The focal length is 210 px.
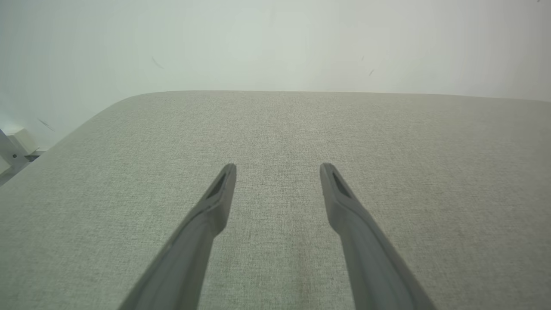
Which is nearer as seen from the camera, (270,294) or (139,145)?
(270,294)

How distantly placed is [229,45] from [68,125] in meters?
0.623

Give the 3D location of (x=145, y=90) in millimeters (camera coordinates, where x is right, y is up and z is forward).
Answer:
(-385, 217, 602)

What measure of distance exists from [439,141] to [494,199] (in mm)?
95

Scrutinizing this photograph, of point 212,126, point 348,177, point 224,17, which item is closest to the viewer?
point 348,177

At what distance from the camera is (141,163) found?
234 mm

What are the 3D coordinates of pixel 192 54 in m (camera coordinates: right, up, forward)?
(-0.223, 0.294, 0.547)

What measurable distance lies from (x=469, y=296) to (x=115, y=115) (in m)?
0.499

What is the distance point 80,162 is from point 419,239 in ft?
1.213

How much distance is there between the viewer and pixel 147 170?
225mm

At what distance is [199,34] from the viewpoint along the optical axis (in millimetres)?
520

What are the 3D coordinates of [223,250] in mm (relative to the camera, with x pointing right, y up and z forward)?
(-41, -68, 161)

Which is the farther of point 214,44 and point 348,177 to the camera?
point 214,44

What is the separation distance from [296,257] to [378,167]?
0.137 meters

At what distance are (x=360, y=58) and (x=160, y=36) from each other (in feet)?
1.729

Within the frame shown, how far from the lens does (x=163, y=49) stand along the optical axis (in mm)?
540

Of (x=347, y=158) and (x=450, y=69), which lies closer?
(x=347, y=158)

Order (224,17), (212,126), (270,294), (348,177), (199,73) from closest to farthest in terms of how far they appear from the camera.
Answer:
(270,294), (348,177), (212,126), (224,17), (199,73)

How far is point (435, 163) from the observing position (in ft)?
0.761

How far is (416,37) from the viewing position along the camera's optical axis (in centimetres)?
51.9

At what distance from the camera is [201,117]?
31.6 cm

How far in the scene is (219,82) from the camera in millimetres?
590

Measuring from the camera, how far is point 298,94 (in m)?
0.398
